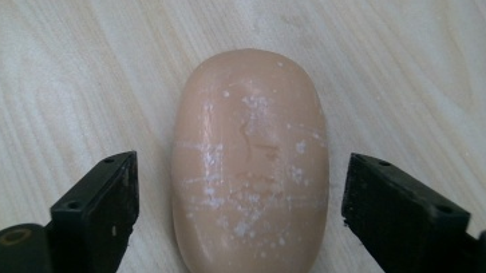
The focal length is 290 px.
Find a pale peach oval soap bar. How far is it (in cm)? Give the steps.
Location: (251, 162)
Edges: (172, 171), (327, 171)
Size in pixels = 327 − 172 = 155 px
Real size ≈ 5.7 cm
Distance from the camera = focal length × real size / size in pixels = 290 × 5.7 / 155 = 10.7 cm
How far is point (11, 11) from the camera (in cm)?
12.8
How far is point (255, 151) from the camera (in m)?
0.102
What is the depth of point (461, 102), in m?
0.131
